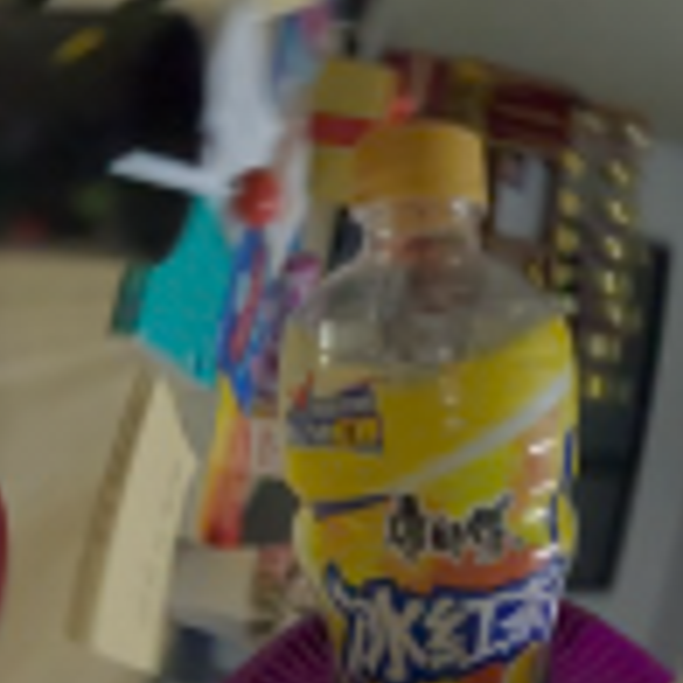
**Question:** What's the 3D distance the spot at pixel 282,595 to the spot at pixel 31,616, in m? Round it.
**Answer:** About 0.25 meters apart.

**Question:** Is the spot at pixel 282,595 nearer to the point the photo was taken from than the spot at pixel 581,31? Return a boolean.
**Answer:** True

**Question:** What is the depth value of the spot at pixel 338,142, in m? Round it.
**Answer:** It's about 0.82 meters away.

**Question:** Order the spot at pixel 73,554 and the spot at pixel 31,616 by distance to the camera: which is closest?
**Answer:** Going with the spot at pixel 31,616.

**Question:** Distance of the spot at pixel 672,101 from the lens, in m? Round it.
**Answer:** It's 3.01 meters away.

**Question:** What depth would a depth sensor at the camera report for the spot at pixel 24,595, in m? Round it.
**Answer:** The depth is 0.28 meters.

